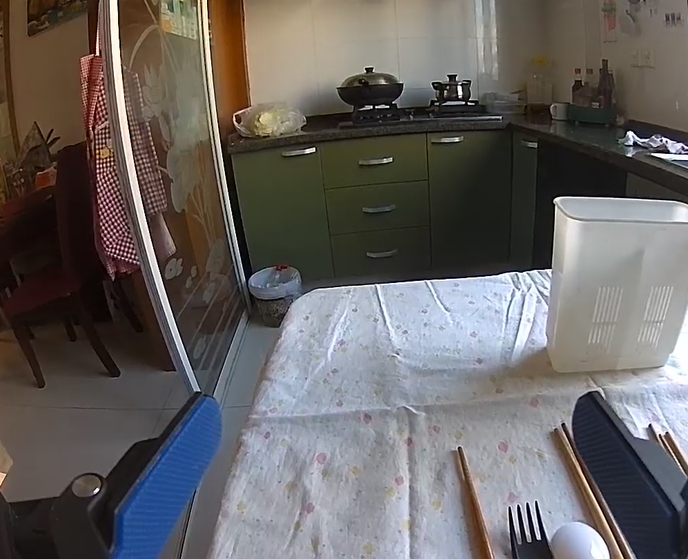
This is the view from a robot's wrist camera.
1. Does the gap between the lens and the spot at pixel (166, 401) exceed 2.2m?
No.
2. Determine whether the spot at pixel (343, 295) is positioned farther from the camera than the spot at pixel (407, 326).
Yes.
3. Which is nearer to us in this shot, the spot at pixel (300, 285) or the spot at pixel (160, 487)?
spot at pixel (160, 487)
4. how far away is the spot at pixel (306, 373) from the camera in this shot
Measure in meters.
0.423
